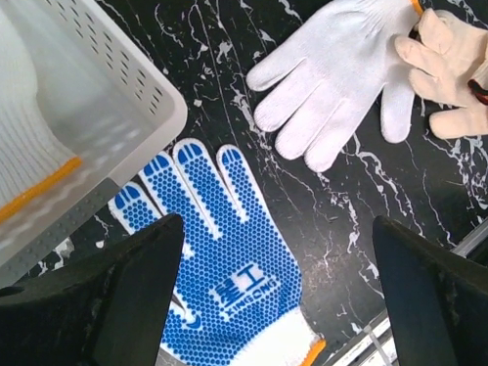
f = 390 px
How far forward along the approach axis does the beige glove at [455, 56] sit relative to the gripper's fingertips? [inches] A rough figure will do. 11in
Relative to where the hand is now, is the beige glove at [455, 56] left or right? right
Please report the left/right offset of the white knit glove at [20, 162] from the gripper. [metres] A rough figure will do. left by 0.17m
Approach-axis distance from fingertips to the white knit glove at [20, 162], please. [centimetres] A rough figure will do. 9cm
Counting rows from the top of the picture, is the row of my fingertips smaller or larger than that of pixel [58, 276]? smaller
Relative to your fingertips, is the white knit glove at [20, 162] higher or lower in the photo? higher
